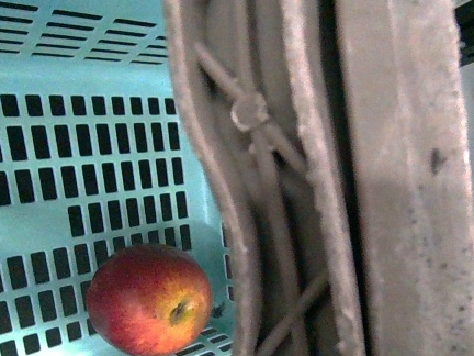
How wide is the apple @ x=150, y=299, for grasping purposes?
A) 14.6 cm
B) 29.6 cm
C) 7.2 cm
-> C) 7.2 cm
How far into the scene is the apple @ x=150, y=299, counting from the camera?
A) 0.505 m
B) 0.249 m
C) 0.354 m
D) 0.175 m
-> B) 0.249 m
